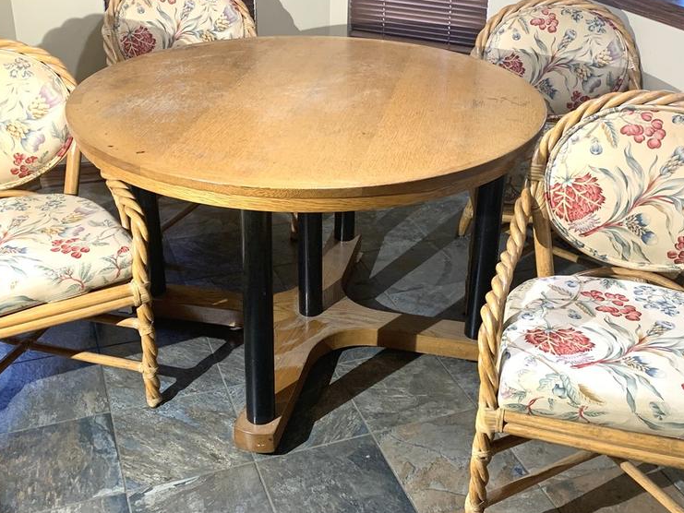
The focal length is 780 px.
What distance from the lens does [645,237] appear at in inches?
66.0

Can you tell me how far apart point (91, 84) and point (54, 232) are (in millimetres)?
388

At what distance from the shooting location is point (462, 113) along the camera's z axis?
1805 millimetres

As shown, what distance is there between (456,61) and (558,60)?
0.51m

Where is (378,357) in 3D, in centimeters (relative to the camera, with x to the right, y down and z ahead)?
(11, 29, 229)

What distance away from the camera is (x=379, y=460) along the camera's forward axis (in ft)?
6.26

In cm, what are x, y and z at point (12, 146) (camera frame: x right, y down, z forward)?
(-86, -29, 202)

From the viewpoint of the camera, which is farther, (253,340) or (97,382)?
(97,382)

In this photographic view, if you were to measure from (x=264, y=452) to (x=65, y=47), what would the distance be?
75.6 inches

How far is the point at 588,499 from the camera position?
1813 millimetres

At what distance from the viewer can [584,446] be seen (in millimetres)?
1457

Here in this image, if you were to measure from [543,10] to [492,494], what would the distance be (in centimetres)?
164

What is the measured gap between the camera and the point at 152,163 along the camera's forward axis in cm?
149

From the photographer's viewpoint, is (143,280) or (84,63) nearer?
(143,280)

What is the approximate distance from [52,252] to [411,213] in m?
1.62

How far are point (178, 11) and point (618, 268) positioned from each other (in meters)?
1.71

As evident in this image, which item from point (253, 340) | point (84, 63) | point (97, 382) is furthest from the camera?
point (84, 63)

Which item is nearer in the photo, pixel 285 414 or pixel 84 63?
pixel 285 414

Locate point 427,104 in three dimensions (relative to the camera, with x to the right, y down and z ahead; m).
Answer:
(0.20, -0.36, 1.85)

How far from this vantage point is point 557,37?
254 cm

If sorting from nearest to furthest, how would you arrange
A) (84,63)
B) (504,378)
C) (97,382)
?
(504,378), (97,382), (84,63)

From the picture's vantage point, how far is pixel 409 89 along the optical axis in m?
1.96

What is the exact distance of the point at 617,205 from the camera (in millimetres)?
1650
